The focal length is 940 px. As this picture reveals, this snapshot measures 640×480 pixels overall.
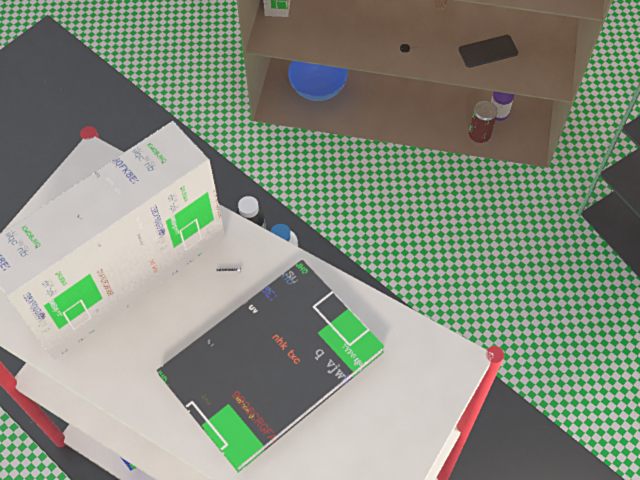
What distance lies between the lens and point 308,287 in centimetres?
93.1

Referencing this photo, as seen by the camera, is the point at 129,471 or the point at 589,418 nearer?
the point at 129,471

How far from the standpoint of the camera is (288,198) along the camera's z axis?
2660mm

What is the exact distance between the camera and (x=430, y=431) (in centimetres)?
87.9

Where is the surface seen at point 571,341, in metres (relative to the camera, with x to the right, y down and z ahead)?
(0.653, 0.263, 2.452)

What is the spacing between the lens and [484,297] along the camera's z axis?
2512 mm

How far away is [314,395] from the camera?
879 mm

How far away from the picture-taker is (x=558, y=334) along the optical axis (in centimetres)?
246.1

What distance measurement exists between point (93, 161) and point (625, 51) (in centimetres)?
226.8

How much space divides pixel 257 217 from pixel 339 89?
1.370 meters

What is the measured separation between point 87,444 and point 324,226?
134.8cm

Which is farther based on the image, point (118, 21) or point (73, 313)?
point (118, 21)

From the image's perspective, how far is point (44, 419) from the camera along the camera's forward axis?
4.159 ft

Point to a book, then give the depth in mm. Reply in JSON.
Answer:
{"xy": [270, 364], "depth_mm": 894}

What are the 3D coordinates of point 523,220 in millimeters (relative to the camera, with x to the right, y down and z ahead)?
(564, -54, 2621)

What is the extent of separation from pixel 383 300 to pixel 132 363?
25.3 cm

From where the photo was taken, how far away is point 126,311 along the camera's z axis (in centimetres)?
93.8

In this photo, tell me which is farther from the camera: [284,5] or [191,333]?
[284,5]
